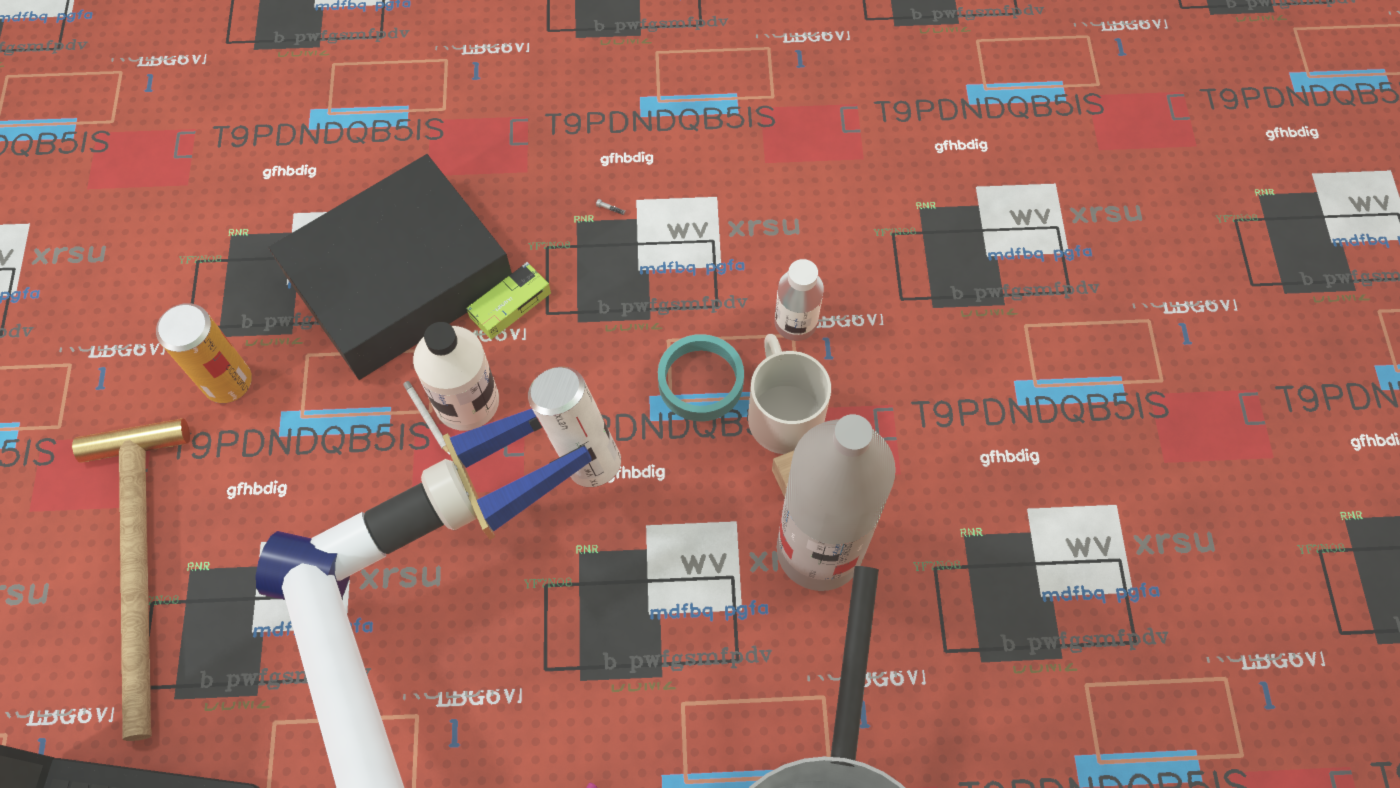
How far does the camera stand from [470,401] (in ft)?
4.21

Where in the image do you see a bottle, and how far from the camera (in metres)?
(456, 376), 1.238 metres

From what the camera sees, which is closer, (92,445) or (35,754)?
(35,754)

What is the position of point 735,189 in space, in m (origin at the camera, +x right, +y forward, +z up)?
(0.041, 1.464, 0.236)

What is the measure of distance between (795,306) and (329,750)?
631 millimetres

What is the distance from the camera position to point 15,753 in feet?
3.79

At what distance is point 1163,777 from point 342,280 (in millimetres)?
958

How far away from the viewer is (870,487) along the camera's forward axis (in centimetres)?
104.4

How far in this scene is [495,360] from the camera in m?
1.37

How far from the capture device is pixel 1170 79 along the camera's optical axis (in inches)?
60.13

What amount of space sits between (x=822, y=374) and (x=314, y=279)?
544 mm

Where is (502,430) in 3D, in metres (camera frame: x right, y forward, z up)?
(-0.186, 1.192, -0.034)

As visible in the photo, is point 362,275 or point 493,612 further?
point 362,275

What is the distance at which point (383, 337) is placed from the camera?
4.356 ft

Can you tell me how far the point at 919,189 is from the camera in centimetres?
146.3

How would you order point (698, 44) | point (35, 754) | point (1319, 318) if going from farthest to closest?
point (698, 44) > point (1319, 318) > point (35, 754)

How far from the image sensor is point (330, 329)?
51.82 inches

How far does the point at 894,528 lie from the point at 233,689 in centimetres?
67.1
